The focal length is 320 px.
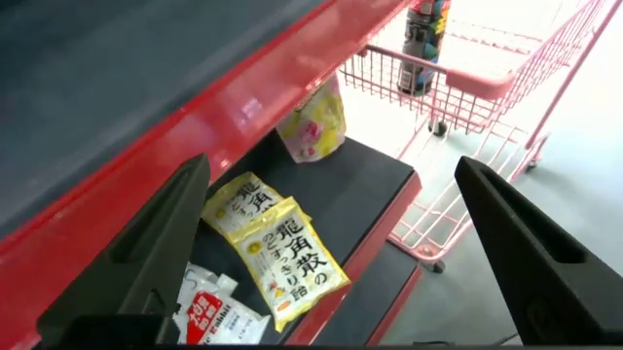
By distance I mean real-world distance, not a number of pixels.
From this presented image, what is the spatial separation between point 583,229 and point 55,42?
133.4cm

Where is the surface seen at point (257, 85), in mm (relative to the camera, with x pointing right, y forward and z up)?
(-30, 180, 55)

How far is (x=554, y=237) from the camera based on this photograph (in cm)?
8.6

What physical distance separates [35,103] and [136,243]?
160 mm

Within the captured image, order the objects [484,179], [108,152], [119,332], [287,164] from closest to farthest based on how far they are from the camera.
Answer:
[119,332], [484,179], [108,152], [287,164]

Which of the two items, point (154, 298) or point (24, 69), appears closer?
point (154, 298)

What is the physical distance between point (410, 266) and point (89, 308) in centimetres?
92.2

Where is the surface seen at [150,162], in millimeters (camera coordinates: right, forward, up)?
(-77, 152, 9)

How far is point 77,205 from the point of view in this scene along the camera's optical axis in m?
0.137

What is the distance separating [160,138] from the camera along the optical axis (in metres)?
0.153

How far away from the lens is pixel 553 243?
3.39 inches

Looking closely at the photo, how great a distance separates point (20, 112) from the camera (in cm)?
17.7

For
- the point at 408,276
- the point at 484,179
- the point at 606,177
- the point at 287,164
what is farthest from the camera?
the point at 606,177

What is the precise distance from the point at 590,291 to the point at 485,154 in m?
1.317

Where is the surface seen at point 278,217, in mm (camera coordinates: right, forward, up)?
(-56, 571, -65)

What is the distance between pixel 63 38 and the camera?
0.237 metres

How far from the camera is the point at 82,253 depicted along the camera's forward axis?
0.142m

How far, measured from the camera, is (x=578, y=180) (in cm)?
110.9

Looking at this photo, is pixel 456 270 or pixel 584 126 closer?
pixel 456 270

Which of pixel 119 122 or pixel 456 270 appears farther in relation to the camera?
pixel 456 270

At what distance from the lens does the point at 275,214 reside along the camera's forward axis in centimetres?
57.7

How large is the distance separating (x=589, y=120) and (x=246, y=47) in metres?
1.584

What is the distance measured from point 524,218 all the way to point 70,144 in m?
0.184
